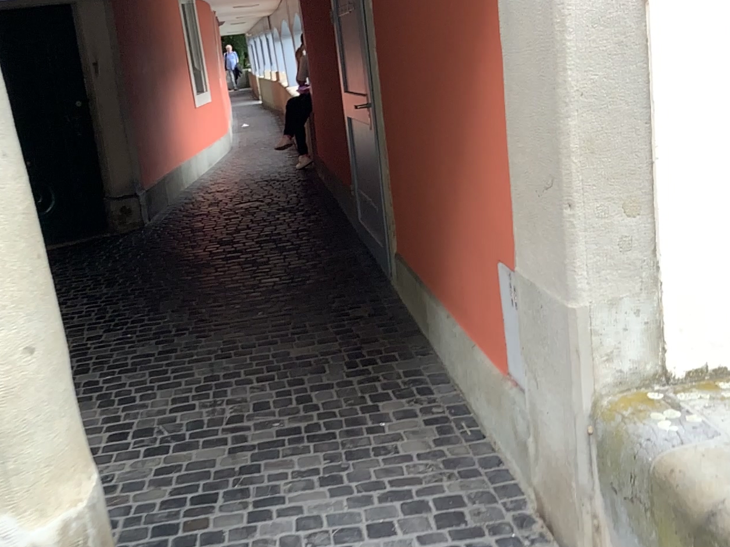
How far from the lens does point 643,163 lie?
88.9 inches

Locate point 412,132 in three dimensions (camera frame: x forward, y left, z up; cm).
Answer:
(423, -21, 64)

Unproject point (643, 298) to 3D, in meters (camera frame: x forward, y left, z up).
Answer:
(2.35, -0.70, -0.06)

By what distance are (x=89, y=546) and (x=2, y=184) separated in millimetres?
957

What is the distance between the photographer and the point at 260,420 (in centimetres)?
367

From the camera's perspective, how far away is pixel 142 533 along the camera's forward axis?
292cm

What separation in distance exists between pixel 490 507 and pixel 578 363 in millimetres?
725

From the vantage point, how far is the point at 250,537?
2855mm

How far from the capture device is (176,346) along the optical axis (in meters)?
4.62

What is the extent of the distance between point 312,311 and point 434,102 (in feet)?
5.39

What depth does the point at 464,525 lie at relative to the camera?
2802 mm

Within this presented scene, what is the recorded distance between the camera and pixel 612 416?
2235mm

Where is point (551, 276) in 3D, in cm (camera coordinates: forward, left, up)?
(243, -48, -1)

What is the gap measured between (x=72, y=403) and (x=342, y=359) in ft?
6.65

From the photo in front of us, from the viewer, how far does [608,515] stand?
229 centimetres

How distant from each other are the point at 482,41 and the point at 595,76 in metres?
0.71

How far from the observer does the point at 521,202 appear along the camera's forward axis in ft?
8.10
